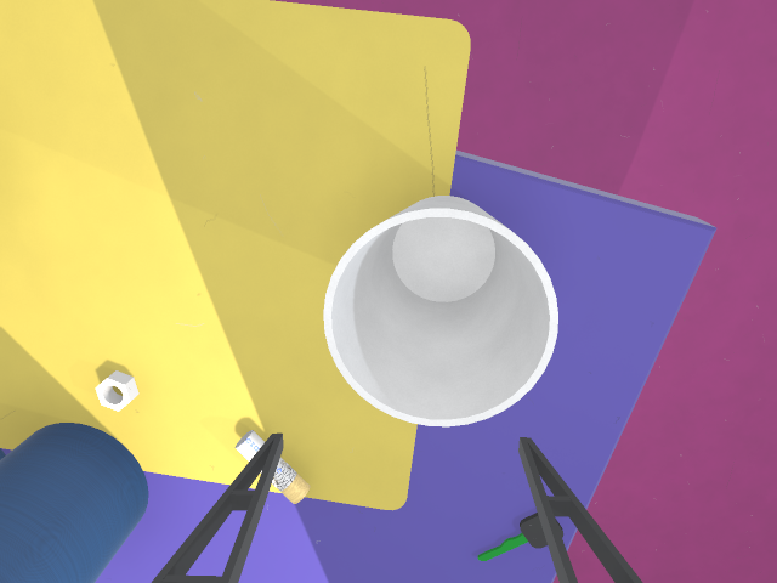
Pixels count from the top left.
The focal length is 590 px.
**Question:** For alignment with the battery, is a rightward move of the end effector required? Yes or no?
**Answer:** no

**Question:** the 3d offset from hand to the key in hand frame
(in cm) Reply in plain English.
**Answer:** The move is 7.7cm to the right, 16.3cm down and 15.3cm forward.

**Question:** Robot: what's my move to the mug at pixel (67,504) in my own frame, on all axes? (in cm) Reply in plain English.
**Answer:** Roughly 17.8cm to the left, 11.8cm down and 11.9cm forward.

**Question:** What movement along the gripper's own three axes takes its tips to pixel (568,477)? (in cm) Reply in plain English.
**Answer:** That's 9.8cm to the right, 12.2cm down and 15.5cm forward.

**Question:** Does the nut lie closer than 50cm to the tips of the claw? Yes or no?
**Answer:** yes

